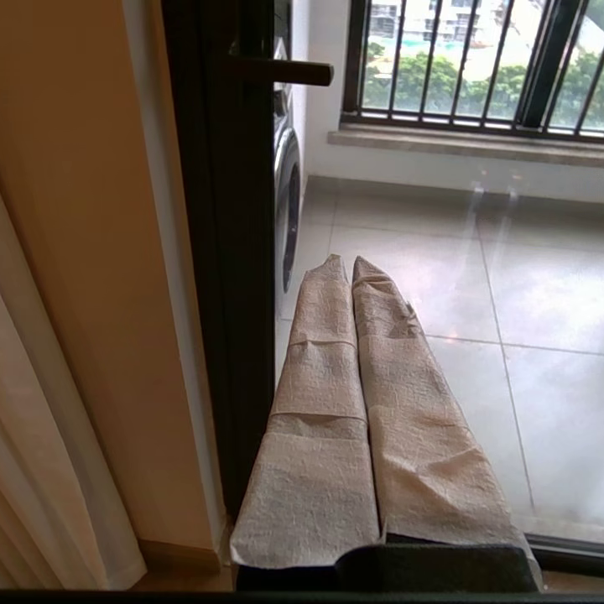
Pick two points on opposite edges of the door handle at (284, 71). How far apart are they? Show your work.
True size ~ 10.1 cm
Opposite edges: (223, 67), (333, 75)
Size in the image = sqrt((333 - 223)**2 + (75 - 67)**2) = 110 px
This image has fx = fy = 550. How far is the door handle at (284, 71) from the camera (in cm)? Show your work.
Depth = focal length * true size / size in the image = 550 * 10.1 / 110 = 50.5 cm
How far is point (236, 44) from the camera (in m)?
0.53
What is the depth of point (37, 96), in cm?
51.6
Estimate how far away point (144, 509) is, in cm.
102.3
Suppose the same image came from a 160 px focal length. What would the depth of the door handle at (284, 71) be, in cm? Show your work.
Depth = focal length * true size / size in the image = 160 * 10.1 / 110 = 14.7 cm
